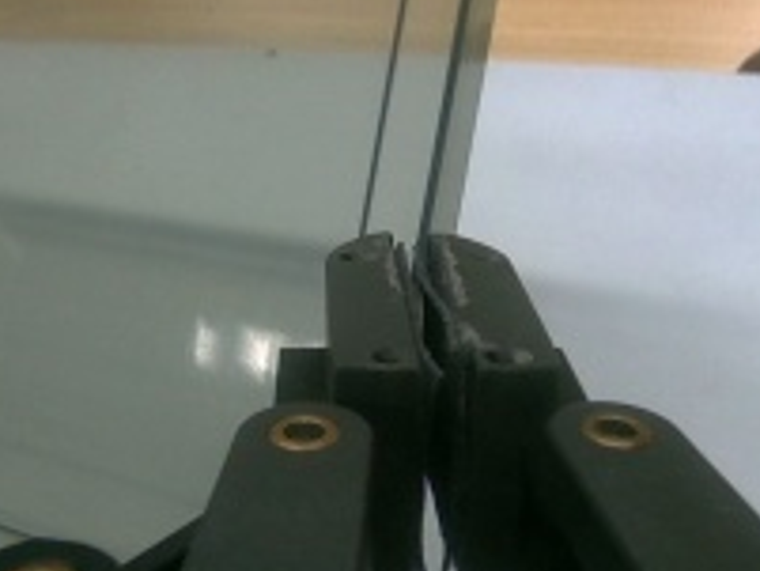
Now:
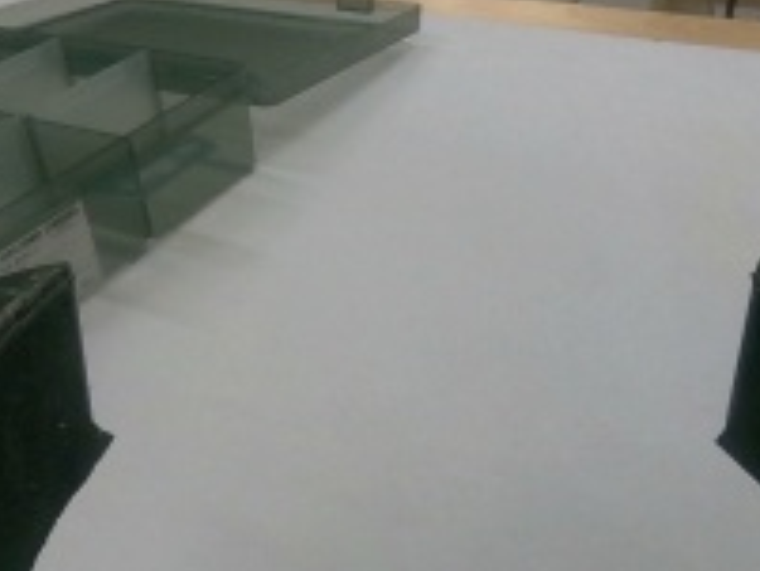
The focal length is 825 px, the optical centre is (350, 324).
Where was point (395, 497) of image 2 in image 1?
out of view
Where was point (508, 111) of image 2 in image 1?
out of view
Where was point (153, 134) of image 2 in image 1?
out of view
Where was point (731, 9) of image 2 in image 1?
out of view
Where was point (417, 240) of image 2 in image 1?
out of view
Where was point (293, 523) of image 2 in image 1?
out of view
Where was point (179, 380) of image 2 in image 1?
out of view
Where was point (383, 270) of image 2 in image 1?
out of view
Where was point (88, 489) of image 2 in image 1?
out of view
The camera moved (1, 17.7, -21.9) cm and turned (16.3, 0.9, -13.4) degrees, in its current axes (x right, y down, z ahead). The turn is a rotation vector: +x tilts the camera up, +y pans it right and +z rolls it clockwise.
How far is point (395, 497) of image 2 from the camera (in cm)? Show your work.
Same point in image 1: out of view, so can't triangulate
Estimated depth ≈ 19.1 cm
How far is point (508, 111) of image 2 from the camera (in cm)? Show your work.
Same point in image 1: out of view, so can't triangulate
Estimated depth ≈ 34.9 cm
